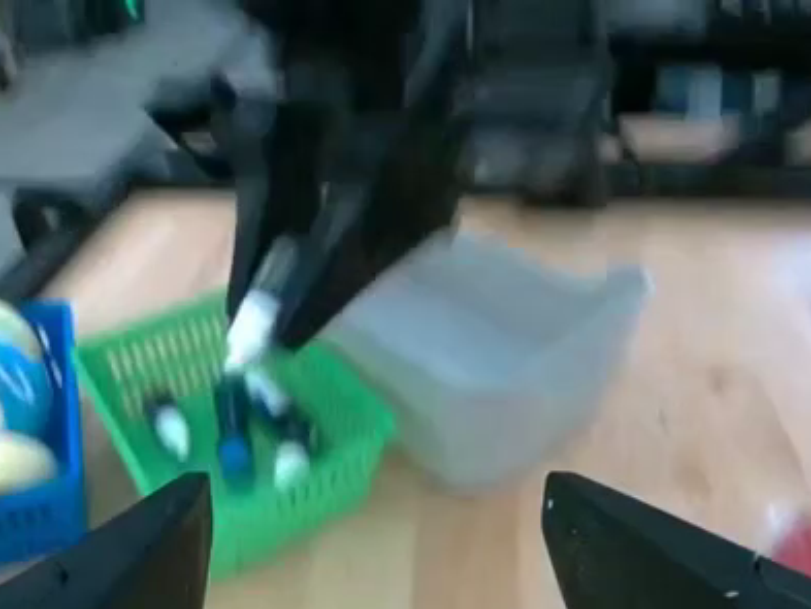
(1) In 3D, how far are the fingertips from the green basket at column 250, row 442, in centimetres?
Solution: 26.0
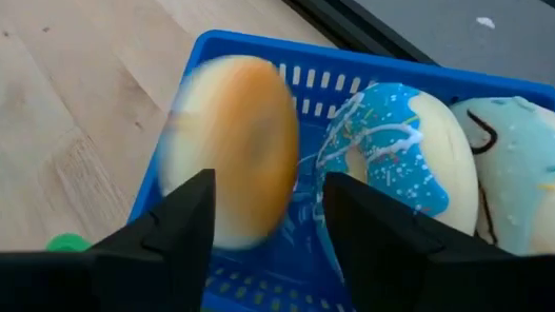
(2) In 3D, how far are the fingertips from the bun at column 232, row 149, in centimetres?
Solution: 2.1
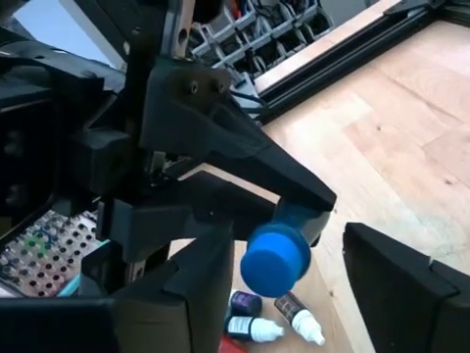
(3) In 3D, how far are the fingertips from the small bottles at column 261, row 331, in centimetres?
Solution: 17.3
